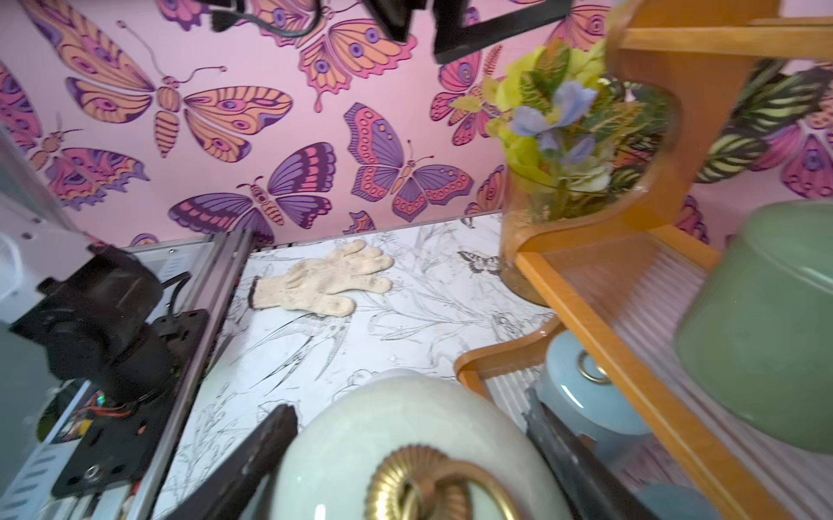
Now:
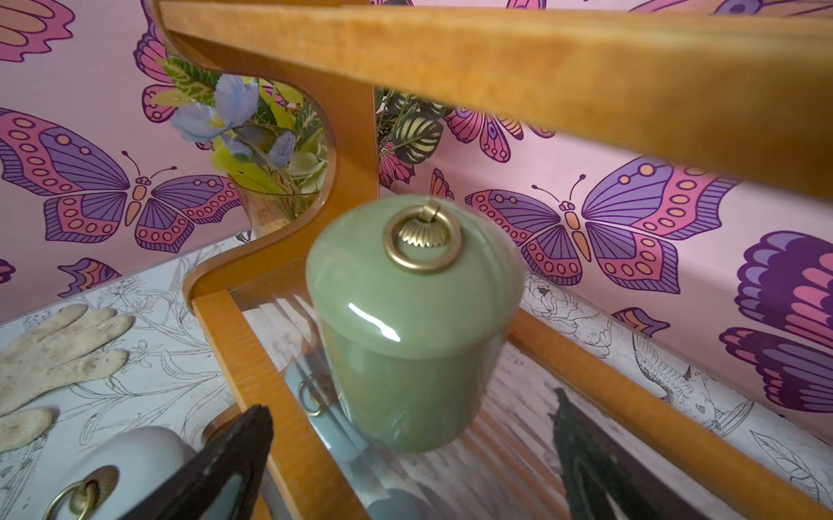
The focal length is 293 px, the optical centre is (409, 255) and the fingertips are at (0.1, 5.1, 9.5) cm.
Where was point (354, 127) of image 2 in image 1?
[697, 133]
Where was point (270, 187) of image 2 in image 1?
[550, 181]
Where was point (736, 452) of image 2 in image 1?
out of view
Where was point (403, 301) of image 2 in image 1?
out of view
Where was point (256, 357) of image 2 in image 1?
[584, 308]
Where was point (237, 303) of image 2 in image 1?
[552, 265]
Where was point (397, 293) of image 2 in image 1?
out of view
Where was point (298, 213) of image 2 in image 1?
[562, 206]
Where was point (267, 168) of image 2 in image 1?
[560, 164]
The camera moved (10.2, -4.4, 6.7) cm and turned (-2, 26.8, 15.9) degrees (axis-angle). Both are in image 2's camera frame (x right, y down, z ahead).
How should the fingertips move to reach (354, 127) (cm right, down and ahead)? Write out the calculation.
Match in image 1: (697, 133)
Lens distortion: small
Corrected for the turn = (697, 133) rotated by (2, -26.8, -15.9) degrees = (474, 110)
Parallax in x = 474 - 354 = 120 px
Pixels from centre = 474 - 409 = 65 px
Depth = (focal length · move right - pixels from centre · move ahead) / parallax = (293 · 10.2 - 65 · 6.7) / 120 = (2988.6 - 435.5) / 120 = 2553.1 / 120 = 21.3 cm
Right of the camera ≈ -4.0 cm
Down from the camera ≈ -8.6 cm
Offset = (right, down, depth) - fingertips = (-4.0, -8.6, 21.3) - (0.1, 5.1, 9.5) = (-4.1, -13.7, 11.8) cm
Between the fingers? no
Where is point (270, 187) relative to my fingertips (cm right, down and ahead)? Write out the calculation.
Match in image 1: (550, 181)
Lens distortion: small
Corrected for the turn = (550, 181) rotated by (2, -26.8, -15.9) degrees = (381, 162)
Parallax in x = 381 - 270 = 111 px
Pixels from centre = 381 - 409 = -28 px
Depth = (focal length · move right - pixels from centre · move ahead) / parallax = (293 · 10.2 - (-28) · 6.7) / 111 = (2988.6 - (-187.6)) / 111 = 3176.2 / 111 = 28.6 cm
Right of the camera ≈ -13.5 cm
Down from the camera ≈ -6.2 cm
Offset = (right, down, depth) - fingertips = (-13.5, -6.2, 28.6) - (0.1, 5.1, 9.5) = (-13.6, -11.3, 19.1) cm
Between the fingers? no
